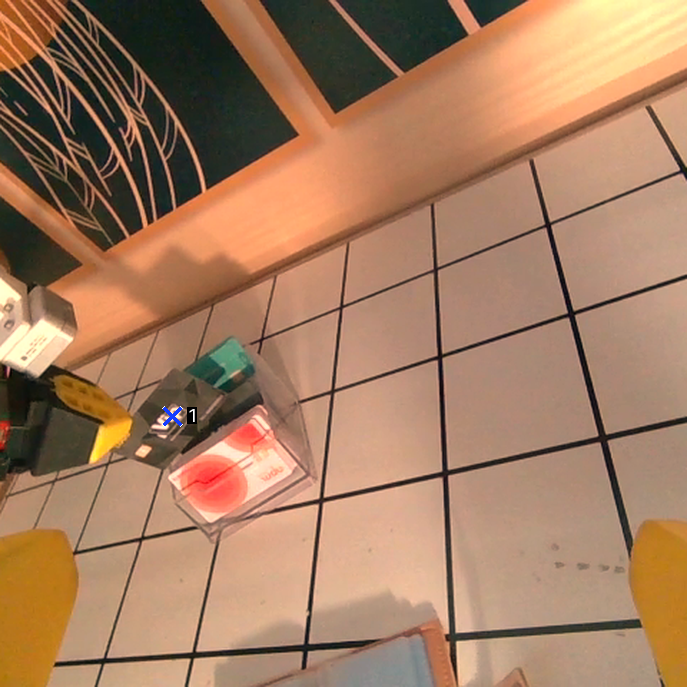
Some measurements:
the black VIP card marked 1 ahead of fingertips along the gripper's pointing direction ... 29 cm
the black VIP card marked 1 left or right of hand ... Left
